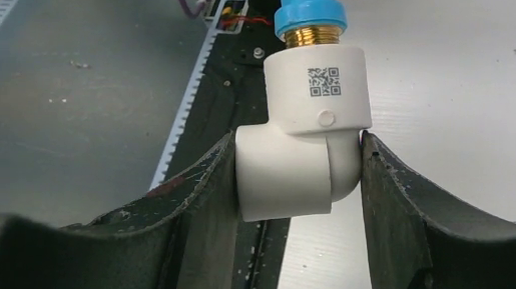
Prompt: How much distance separates the camera from the white elbow fitting at (300, 159), in centimeters? Roughly is fine. Don't use digits.
Response: thirteen centimetres

